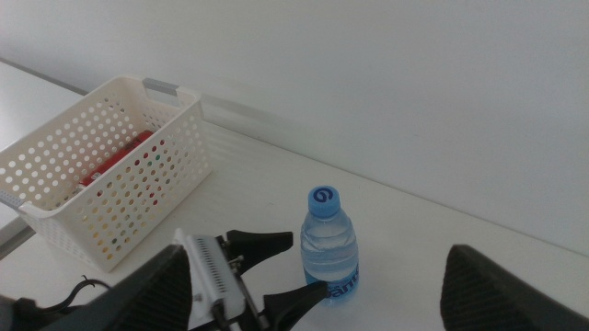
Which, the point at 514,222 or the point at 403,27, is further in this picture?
the point at 514,222

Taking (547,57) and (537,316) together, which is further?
(547,57)

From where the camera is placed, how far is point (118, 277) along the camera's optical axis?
0.550 m

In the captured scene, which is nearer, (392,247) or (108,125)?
(392,247)

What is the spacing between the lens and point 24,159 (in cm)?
58.2

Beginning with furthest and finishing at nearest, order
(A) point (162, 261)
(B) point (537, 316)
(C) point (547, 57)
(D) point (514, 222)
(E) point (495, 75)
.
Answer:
1. (D) point (514, 222)
2. (E) point (495, 75)
3. (C) point (547, 57)
4. (A) point (162, 261)
5. (B) point (537, 316)

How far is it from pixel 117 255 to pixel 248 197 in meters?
0.197

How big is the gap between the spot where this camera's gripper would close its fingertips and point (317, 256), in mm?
316

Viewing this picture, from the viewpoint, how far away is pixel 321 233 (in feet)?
1.361

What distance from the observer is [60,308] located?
13.41 inches

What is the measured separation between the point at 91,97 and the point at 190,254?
41.3 cm

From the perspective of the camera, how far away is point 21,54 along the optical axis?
3.591 ft

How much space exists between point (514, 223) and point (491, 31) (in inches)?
10.06

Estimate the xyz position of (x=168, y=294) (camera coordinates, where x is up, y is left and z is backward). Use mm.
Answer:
(-31, 29, -101)

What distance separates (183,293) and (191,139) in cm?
51.7

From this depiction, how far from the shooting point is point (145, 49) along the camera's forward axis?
743 mm

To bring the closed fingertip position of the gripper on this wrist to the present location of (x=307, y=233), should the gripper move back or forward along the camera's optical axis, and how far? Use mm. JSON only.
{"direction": "forward", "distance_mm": 305}

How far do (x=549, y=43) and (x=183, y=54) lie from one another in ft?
1.712

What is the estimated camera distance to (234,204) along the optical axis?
62.4cm

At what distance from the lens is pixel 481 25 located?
0.390 metres

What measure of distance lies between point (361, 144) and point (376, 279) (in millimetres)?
187

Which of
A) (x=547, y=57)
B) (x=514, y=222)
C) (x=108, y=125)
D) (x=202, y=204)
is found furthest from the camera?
(x=108, y=125)

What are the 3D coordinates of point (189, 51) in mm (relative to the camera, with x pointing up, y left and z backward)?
(189, 161, -675)

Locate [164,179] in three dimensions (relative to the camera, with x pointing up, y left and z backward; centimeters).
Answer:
(-1.7, 17.6, -58.8)

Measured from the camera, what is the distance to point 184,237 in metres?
0.345

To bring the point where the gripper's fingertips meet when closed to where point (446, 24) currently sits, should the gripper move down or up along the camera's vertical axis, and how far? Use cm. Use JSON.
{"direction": "up", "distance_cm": 17.2}

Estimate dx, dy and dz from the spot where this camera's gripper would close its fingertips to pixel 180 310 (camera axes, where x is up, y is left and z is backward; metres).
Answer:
(-0.005, 0.036, 0.009)
